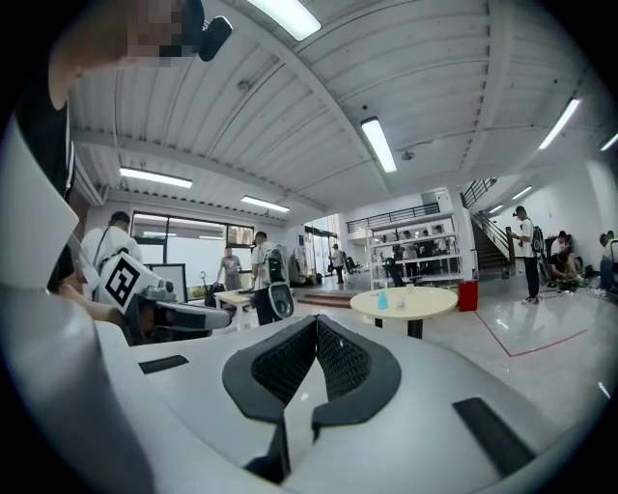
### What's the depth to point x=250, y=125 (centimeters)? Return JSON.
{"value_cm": 141.3}

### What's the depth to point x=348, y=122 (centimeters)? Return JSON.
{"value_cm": 135.3}

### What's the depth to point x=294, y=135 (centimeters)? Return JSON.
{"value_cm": 168.5}

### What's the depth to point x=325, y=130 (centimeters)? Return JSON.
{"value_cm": 164.4}

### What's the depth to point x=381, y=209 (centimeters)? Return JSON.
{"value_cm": 791.0}

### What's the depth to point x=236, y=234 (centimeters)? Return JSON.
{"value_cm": 424.9}

